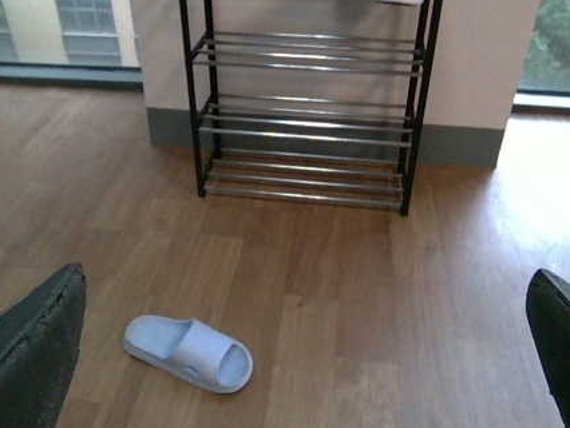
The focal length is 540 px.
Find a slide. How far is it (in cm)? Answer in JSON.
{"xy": [190, 352], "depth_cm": 77.4}
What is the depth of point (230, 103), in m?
1.295
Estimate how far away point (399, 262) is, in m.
0.997
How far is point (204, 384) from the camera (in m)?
0.771
